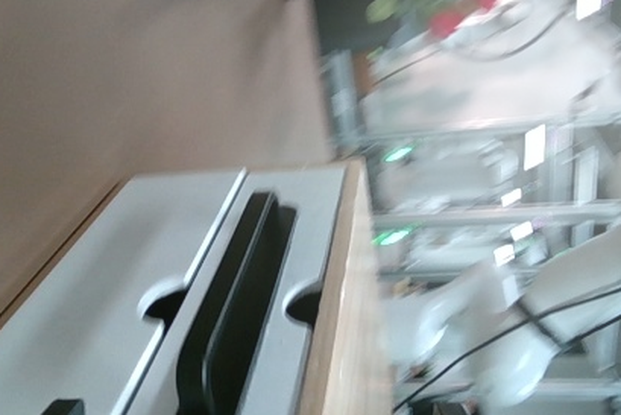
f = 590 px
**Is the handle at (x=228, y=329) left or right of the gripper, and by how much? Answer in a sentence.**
My estimate is 2.4 cm left.

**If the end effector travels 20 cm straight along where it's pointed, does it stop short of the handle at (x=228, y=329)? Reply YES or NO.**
NO

